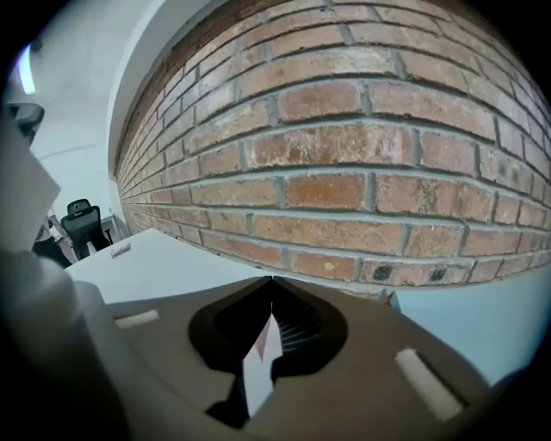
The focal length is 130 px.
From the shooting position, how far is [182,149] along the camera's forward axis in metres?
0.252

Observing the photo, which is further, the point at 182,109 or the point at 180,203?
the point at 180,203

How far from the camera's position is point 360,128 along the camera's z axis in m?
0.116

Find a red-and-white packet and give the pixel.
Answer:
(257, 363)

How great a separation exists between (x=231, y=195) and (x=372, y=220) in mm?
222

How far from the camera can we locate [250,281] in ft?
0.318

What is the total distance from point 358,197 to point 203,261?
33.5cm

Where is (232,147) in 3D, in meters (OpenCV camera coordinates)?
(-0.070, -0.112, 0.194)

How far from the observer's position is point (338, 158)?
0.452 feet

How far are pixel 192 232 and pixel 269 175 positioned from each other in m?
0.290

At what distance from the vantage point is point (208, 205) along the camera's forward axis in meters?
0.262

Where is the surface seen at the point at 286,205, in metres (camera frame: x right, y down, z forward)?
(0.017, -0.015, 0.186)

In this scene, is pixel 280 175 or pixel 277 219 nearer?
pixel 280 175

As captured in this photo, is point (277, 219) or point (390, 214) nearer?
point (390, 214)

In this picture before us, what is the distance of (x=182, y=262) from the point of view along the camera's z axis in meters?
0.275

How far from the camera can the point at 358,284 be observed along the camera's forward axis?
0.562 ft

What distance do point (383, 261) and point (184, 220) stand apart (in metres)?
0.457

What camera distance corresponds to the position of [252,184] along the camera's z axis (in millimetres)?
199
